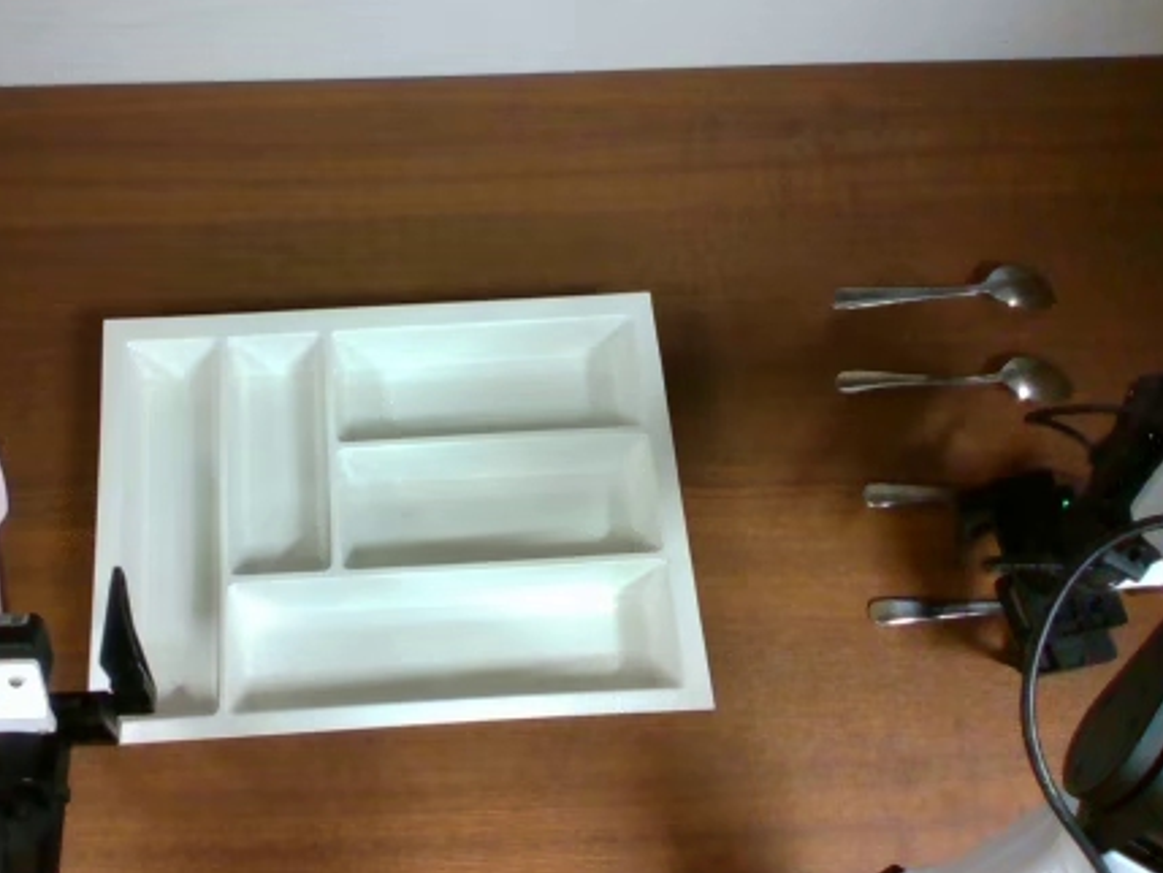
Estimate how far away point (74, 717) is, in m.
0.695
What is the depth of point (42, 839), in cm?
67.2
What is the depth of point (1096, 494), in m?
0.727
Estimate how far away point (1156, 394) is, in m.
0.776
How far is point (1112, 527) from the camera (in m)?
0.739
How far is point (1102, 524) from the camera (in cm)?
74.2
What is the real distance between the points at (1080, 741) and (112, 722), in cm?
50.3
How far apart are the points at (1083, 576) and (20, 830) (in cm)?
65.3
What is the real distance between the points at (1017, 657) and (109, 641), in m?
0.604
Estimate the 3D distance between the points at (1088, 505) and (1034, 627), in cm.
10.6
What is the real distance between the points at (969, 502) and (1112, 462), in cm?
18.6
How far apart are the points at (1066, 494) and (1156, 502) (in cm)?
21.1
